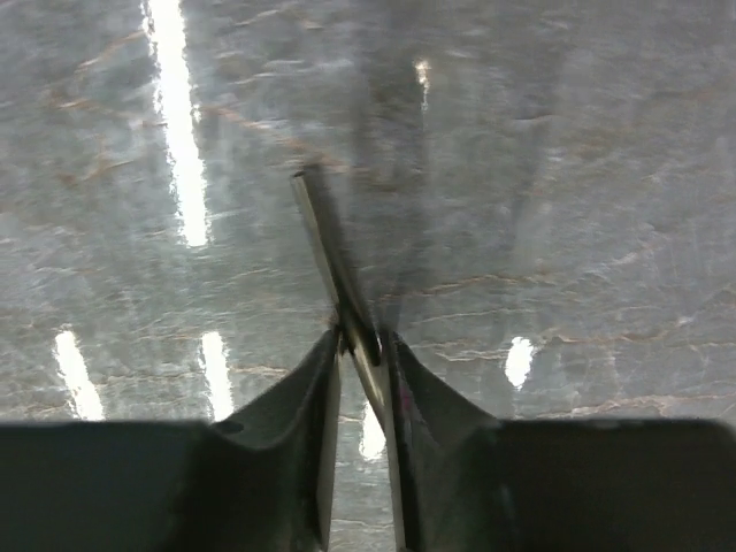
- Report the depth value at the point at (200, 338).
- It's about 0.150 m away.
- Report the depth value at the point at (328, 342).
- It's about 0.129 m away.
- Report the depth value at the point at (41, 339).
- It's about 0.148 m away.
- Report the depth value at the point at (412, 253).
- It's about 0.135 m away.
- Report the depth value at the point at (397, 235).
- It's about 0.132 m away.
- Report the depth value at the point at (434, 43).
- It's about 0.105 m away.
